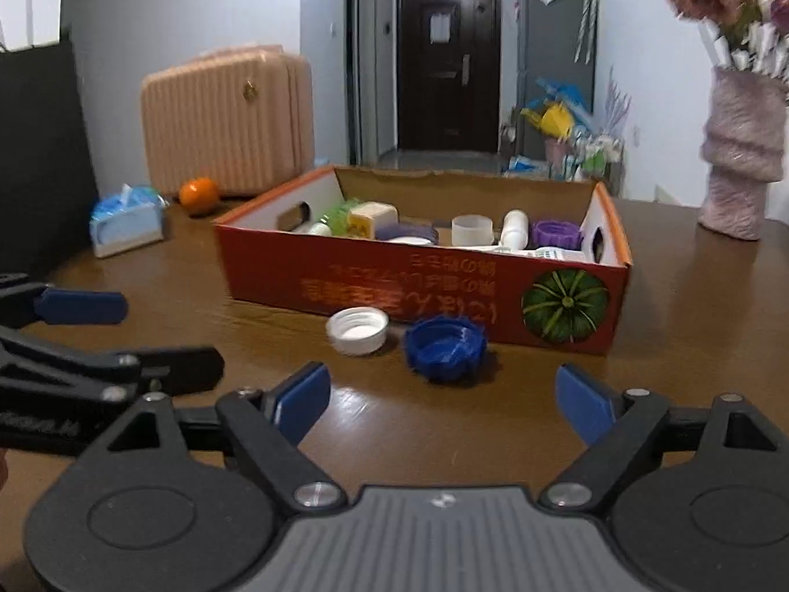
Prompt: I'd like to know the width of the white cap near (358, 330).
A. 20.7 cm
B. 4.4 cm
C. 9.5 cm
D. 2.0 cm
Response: B

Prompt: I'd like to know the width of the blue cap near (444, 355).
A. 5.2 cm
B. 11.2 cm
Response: A

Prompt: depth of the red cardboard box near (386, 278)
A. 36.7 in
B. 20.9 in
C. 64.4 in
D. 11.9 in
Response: D

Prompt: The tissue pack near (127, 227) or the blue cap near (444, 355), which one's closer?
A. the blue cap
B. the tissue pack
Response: A

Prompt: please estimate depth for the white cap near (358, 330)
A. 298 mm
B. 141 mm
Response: A

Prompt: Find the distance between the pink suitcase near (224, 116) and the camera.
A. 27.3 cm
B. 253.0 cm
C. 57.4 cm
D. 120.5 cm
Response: C

